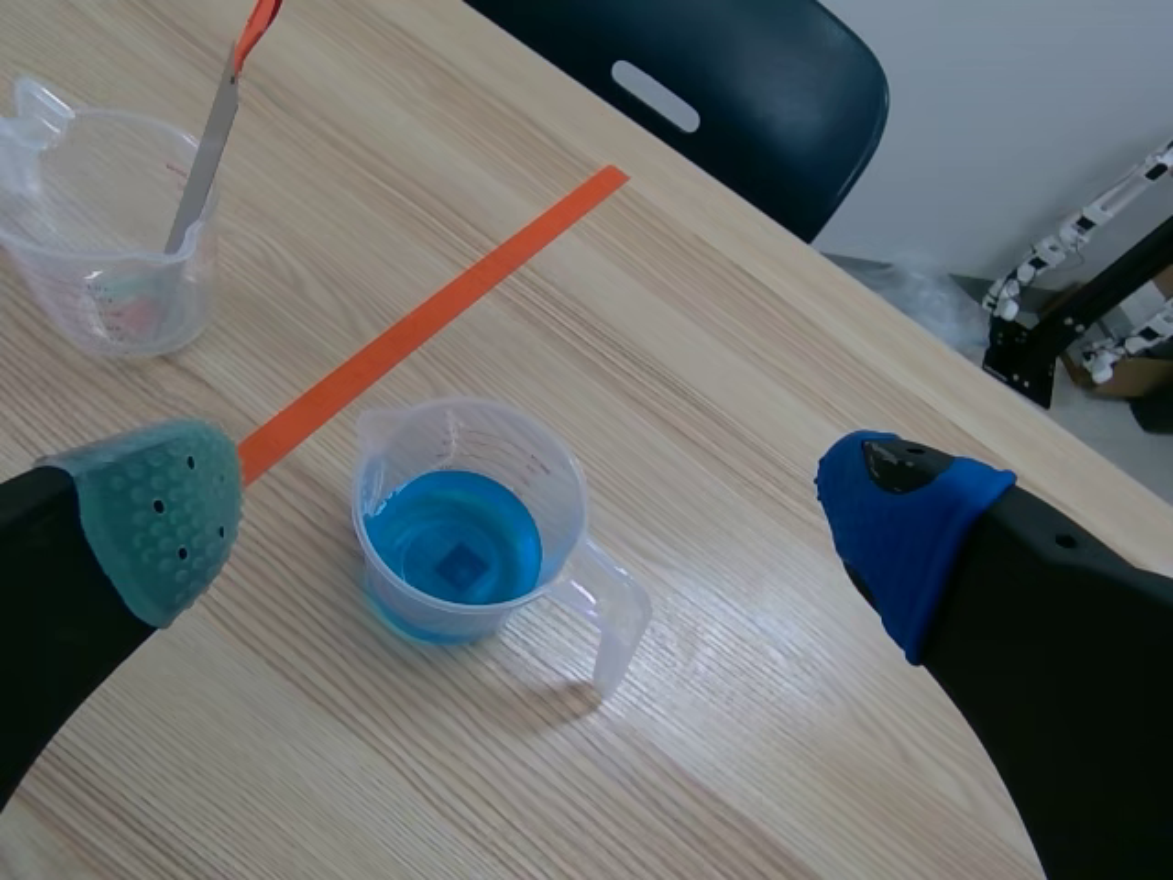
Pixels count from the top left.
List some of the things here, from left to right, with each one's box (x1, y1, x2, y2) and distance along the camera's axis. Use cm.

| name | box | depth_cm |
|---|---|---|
| clear plastic measuring cup | [0, 77, 216, 356] | 36.2 |
| scissors with orange handle | [165, 0, 282, 253] | 29.4 |
| orange tape strip | [238, 167, 629, 486] | 35.8 |
| clear plastic measuring cup | [352, 398, 651, 697] | 32.0 |
| dark blue chair | [466, 0, 889, 242] | 64.6 |
| clear plastic bag | [843, 262, 988, 361] | 172.5 |
| cardboard box | [1061, 354, 1173, 400] | 177.9 |

